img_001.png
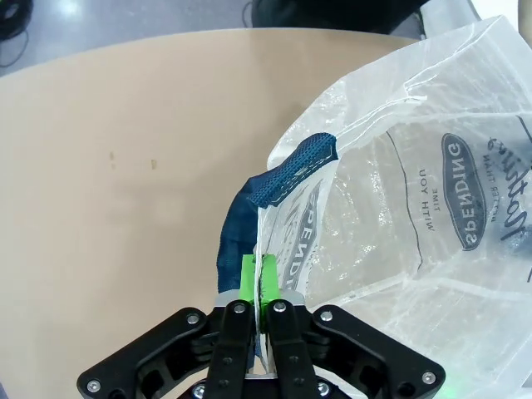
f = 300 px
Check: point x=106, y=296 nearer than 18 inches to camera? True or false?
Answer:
true
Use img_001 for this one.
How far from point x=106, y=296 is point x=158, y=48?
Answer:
13.8 inches
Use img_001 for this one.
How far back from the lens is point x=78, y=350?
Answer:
13.2 inches
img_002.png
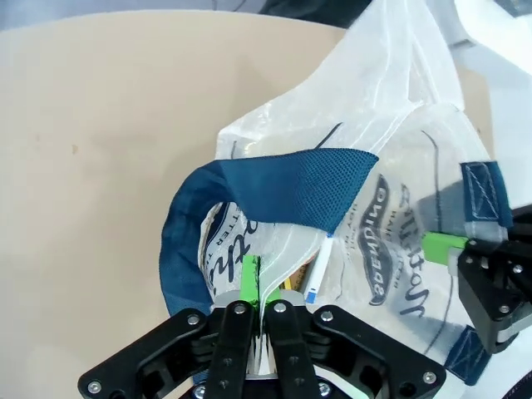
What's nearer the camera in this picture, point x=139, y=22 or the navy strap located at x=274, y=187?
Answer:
the navy strap located at x=274, y=187
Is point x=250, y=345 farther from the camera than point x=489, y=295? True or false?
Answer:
false
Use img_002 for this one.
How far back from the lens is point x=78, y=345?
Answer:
13.1 inches
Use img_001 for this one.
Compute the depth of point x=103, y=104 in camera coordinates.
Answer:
14.0 inches
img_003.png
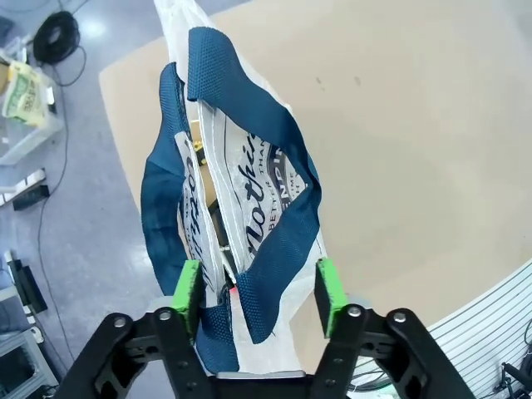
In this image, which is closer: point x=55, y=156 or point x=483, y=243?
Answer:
point x=483, y=243
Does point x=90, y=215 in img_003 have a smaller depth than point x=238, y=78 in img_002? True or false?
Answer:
false
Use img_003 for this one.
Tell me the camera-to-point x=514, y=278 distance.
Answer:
22.0 inches
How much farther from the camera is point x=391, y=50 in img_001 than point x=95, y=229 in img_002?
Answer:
4.2 inches
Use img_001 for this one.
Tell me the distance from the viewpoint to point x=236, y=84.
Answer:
15.3 inches
